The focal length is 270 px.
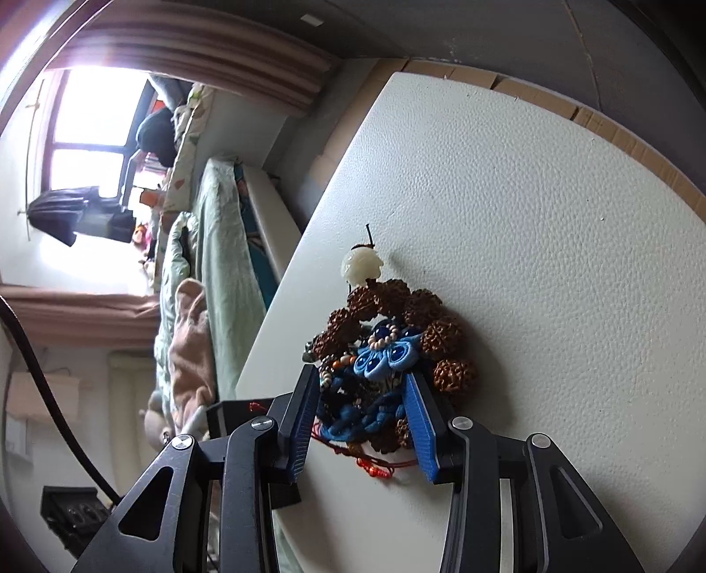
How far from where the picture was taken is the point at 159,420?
117.2 cm

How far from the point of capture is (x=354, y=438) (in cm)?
12.1

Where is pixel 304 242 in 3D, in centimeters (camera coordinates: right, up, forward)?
(-4.6, 5.3, 23.1)

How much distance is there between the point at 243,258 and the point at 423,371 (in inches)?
25.79

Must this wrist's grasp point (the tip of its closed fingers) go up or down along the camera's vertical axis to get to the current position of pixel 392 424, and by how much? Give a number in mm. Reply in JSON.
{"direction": "down", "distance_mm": 21}

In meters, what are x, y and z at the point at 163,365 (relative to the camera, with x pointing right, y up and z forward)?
(-0.930, -0.299, 1.041)

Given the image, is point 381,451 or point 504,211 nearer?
point 504,211

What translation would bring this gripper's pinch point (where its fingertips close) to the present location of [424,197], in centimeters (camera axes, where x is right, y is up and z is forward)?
(3.4, 9.2, 0.4)

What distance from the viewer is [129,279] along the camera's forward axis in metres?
1.658

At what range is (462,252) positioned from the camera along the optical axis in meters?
0.116

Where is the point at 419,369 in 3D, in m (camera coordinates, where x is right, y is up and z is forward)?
(0.026, -0.027, 0.109)

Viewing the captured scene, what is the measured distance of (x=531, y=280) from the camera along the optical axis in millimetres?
90

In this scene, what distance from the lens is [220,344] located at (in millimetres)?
471

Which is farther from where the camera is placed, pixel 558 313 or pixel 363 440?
pixel 363 440

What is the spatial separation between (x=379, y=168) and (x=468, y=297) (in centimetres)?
10.3

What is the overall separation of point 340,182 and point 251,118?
59.57 inches

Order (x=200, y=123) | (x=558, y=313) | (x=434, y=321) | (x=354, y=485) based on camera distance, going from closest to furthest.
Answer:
(x=558, y=313) < (x=434, y=321) < (x=354, y=485) < (x=200, y=123)

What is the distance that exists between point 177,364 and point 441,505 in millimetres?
590

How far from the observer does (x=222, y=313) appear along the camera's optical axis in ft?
1.638

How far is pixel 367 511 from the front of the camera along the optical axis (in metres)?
0.148

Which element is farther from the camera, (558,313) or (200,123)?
(200,123)

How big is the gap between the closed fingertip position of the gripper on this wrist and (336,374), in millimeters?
13

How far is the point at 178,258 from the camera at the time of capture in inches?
29.69

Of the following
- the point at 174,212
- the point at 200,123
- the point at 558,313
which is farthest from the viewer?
the point at 174,212

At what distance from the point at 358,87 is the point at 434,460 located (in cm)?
134.1

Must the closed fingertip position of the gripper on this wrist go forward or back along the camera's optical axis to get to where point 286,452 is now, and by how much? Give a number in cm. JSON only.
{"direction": "back", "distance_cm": 5.9}

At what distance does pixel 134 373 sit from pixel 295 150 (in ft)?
7.484
